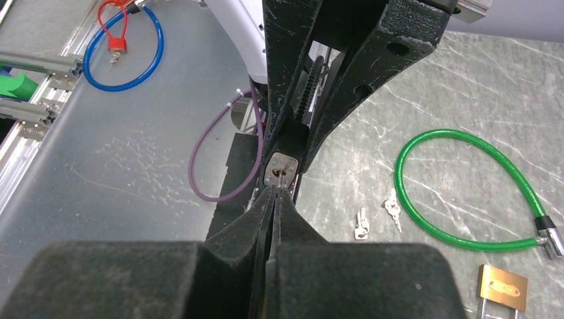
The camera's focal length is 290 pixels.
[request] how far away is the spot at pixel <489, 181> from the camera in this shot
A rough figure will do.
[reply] Roughly 46 centimeters.
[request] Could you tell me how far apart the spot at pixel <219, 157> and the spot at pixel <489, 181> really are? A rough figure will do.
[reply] Roughly 45 centimeters.
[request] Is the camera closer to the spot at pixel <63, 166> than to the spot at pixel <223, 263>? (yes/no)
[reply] No.
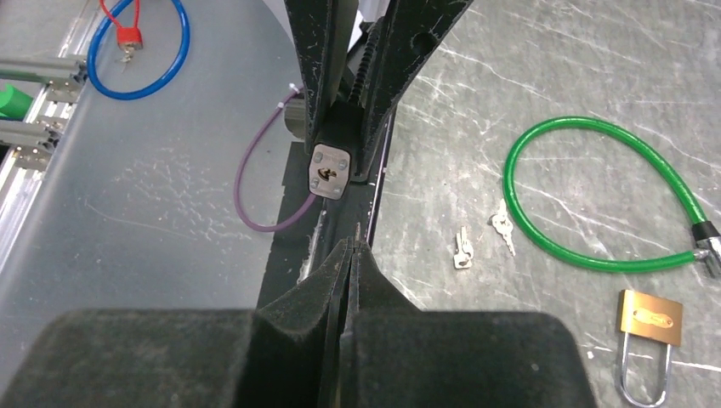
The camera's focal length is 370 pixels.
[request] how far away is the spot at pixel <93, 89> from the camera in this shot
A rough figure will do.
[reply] Roughly 59 centimeters.
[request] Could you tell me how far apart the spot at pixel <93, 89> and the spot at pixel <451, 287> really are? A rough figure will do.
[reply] Roughly 63 centimeters.
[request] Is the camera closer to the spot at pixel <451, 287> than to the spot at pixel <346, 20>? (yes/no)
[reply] No.
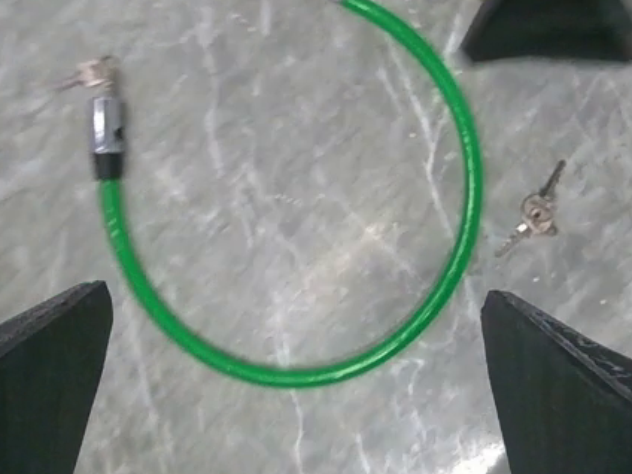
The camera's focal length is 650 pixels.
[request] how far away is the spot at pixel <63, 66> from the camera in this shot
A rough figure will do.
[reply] Roughly 48 centimeters.
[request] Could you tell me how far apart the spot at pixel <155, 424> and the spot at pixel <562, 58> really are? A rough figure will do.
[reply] Roughly 36 centimeters.
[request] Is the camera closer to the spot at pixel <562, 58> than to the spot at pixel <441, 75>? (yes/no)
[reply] Yes.
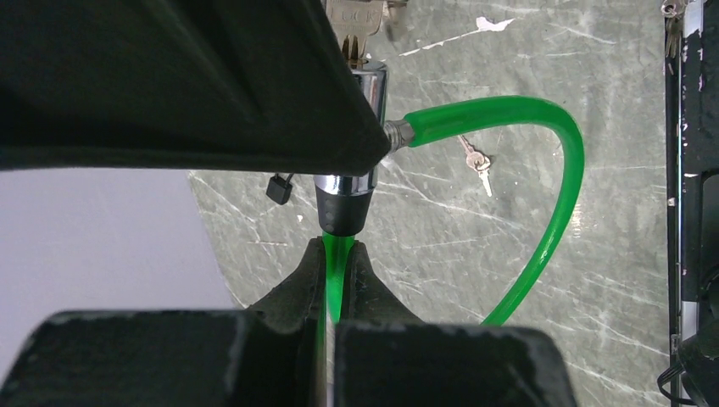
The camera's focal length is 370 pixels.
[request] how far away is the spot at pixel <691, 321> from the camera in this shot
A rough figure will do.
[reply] Roughly 32 centimeters.
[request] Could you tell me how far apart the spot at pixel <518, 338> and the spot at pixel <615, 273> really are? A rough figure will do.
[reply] Roughly 39 centimeters.
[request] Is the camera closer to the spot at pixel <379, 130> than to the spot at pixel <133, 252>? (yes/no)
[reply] Yes.
